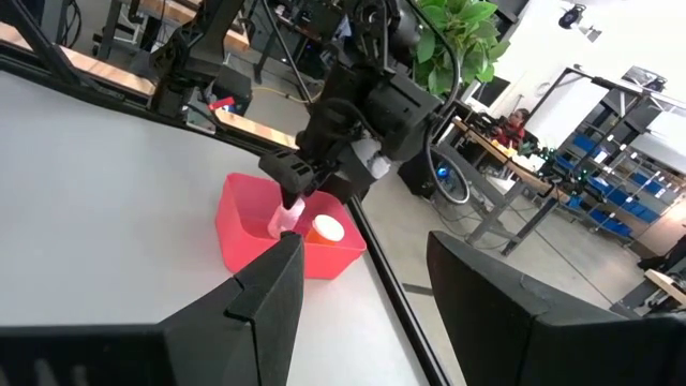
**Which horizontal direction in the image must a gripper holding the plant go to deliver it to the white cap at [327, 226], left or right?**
left

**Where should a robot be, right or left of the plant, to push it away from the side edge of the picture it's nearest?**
right

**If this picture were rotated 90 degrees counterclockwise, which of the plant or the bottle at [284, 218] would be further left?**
the plant

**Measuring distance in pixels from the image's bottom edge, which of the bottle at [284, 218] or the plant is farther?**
the plant

